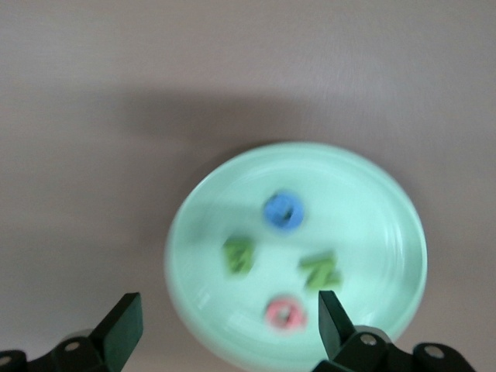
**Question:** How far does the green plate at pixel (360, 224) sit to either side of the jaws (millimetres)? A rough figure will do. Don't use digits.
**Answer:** One hundred one millimetres to the right

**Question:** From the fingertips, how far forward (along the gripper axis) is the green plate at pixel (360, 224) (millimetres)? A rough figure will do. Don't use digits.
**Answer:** Eighty-one millimetres

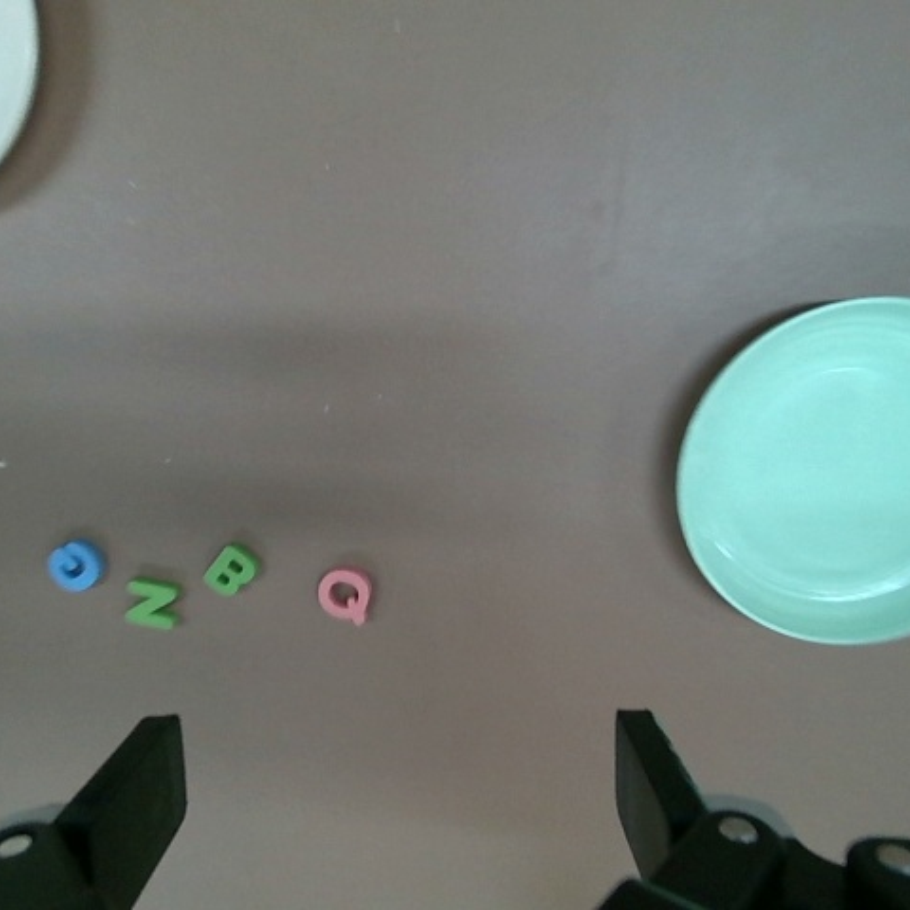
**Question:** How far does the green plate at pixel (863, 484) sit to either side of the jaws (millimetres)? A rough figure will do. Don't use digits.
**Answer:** Two hundred fifty-five millimetres to the right

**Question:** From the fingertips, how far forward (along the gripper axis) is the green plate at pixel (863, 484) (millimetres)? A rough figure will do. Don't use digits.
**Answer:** Two hundred sixty-one millimetres

